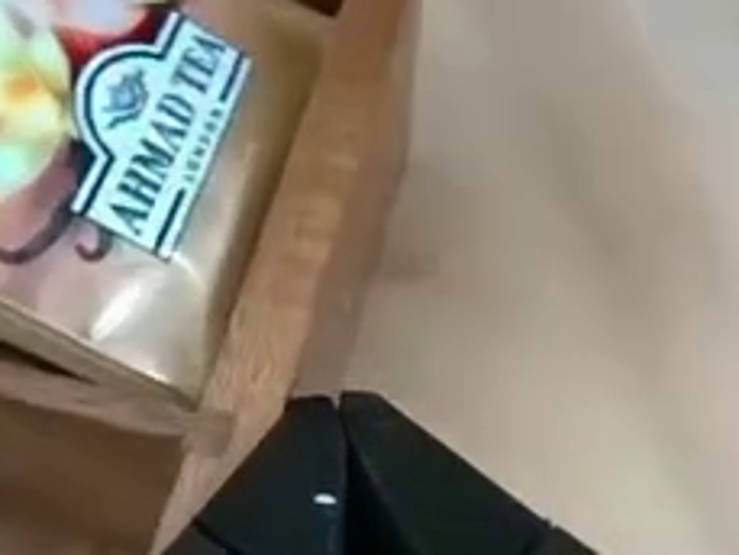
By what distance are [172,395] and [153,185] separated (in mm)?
24

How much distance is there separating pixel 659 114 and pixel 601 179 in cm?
2.0

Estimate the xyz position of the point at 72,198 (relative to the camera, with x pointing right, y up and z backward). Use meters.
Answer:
(-0.033, 0.009, -0.112)

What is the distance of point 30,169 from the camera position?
11.1 centimetres

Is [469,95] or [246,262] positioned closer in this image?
[246,262]

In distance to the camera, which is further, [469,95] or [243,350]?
[469,95]

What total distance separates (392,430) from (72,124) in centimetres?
5.0

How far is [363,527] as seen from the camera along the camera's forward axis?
88 millimetres

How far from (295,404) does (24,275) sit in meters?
0.03

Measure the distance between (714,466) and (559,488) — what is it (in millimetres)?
23

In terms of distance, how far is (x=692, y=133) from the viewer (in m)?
0.19

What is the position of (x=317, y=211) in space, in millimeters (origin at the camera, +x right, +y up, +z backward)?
(-6, 8, -120)

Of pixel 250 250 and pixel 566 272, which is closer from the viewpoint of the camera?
pixel 250 250

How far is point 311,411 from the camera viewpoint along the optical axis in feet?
0.34

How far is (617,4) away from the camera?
0.21 m

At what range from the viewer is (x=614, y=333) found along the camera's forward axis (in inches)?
6.68

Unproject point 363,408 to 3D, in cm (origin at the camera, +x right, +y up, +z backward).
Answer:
(-0.1, -1.3, -10.6)

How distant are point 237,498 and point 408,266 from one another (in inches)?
3.86

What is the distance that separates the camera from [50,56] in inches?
4.56

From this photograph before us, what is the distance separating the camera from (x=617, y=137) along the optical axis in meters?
0.19

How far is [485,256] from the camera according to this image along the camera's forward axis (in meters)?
0.18
